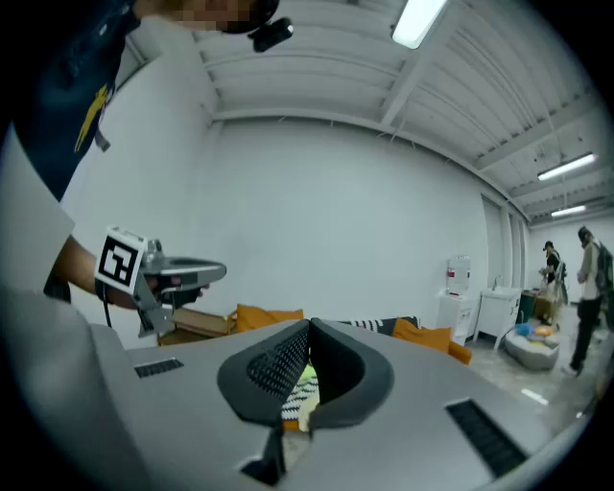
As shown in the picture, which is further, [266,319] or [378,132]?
[378,132]

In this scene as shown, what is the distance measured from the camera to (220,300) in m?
1.140

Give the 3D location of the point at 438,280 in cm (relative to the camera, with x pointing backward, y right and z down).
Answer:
(-135.3, 152.8, 41.6)

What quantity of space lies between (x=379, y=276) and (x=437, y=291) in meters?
0.884

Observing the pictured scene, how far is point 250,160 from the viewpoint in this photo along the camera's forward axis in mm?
1229

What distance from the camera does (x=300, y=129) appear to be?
130.5 centimetres

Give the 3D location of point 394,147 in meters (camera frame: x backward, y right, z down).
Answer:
(-1.401, 1.026, -1.183)

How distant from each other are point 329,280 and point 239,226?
3.023 ft

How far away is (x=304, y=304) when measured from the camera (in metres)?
1.216

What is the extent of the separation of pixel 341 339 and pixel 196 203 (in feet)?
5.256

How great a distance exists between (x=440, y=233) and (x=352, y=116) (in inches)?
66.05

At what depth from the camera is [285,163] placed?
126.4 cm

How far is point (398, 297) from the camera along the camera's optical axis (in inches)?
50.96

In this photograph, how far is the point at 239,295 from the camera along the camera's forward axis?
45.71 inches

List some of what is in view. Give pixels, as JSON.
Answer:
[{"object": "shorts", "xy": [304, 408]}]

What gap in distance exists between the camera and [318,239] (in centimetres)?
125.6
